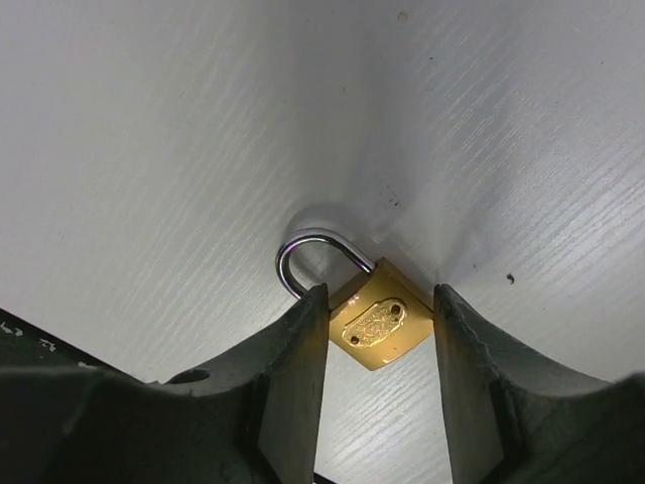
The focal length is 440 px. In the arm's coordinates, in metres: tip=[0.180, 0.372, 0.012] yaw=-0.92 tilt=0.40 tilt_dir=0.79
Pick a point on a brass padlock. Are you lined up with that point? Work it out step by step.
Brass padlock: pixel (384, 325)
Where the gripper would land: (381, 291)
Gap right in the image ~ 0.000 m
Gap up in the image ~ -0.014 m
Image right, in the arm's axes = (cos(yaw), sin(yaw)) = (cos(-0.92), sin(-0.92)) = (0.606, -0.796)
Image up, in the arm's axes = (-sin(yaw), cos(yaw)) = (0.796, 0.606)
Move = gap right * image right + gap up * image up = 0.000 * (0.606, -0.796) + (-0.014) * (0.796, 0.606) = (-0.011, -0.008) m
New position = tip + move = (0.180, 0.372) + (-0.011, -0.008) = (0.169, 0.364) m
Length of the move = sqrt((-0.011)**2 + (-0.008)**2) = 0.014 m
Lined up (within 0.02 m)? 0.014 < 0.02, so yes
